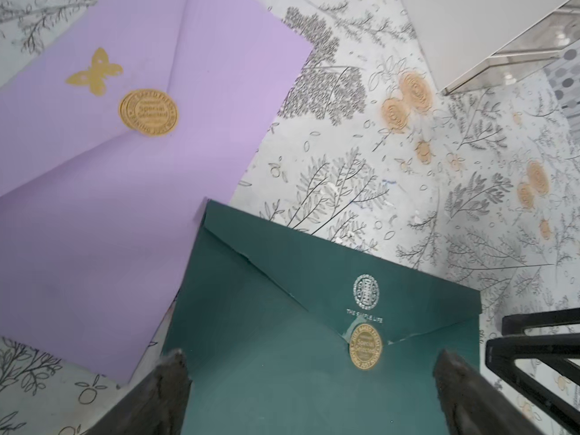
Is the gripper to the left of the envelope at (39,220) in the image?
No

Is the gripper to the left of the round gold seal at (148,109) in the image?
No

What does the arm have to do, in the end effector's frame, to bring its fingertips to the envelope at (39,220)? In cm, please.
Left: 11.6 centimetres / up: 2.1 centimetres / forward: 5.0 centimetres

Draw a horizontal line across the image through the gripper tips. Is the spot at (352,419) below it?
Yes

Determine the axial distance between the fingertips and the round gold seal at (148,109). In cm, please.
Approximately 10.2 centimetres

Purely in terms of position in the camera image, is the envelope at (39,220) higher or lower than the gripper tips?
Higher

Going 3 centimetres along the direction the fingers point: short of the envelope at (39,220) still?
Yes

